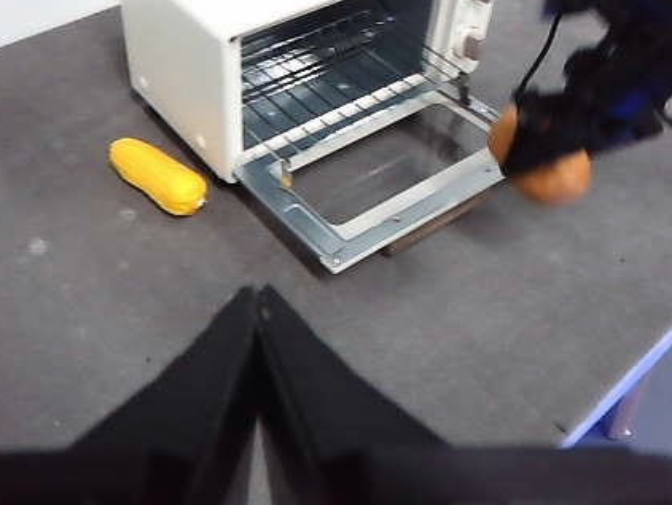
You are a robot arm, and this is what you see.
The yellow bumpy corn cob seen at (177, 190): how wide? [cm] The physical width of the yellow bumpy corn cob seen at (177, 190) comes out to 4.3 centimeters.
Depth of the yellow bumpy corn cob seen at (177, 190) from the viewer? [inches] The estimated depth of the yellow bumpy corn cob seen at (177, 190) from the camera is 27.4 inches.
